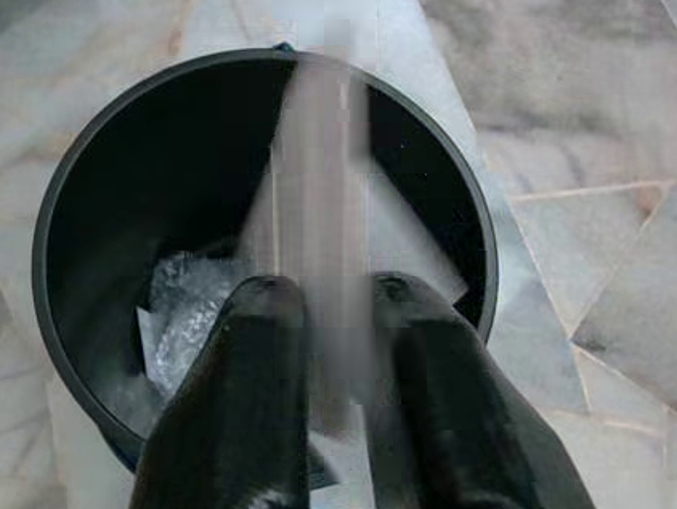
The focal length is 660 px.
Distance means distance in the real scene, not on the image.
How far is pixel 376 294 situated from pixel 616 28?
0.874 m

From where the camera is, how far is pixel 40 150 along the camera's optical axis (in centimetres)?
68.0

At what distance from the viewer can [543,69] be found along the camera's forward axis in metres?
0.809

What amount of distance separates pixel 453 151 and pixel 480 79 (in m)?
0.411

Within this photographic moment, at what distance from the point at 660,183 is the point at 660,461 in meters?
0.312

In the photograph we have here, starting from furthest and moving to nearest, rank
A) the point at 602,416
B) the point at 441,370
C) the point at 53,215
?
the point at 602,416 → the point at 53,215 → the point at 441,370

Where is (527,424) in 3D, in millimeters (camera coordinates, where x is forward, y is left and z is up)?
(67, -18, -17)

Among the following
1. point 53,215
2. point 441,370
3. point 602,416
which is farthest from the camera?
point 602,416

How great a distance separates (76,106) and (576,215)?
0.573 meters

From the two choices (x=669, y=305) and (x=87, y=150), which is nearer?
(x=87, y=150)

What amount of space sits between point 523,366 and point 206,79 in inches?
17.78

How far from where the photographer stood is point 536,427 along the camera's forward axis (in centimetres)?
6.7

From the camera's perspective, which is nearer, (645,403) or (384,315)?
(384,315)

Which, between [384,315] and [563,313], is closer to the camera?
[384,315]

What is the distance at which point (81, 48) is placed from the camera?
2.368 feet

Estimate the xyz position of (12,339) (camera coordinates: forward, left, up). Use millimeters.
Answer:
(614, 322, -84)

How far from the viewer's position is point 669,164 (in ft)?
2.626

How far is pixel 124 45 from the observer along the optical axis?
28.77 inches

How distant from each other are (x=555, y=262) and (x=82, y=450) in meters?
0.526

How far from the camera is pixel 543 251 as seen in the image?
73.5 centimetres

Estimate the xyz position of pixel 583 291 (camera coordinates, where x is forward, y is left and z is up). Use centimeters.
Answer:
(72.9, -26.1, -4.0)

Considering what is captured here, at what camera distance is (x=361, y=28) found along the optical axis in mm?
786

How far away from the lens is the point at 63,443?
0.594m
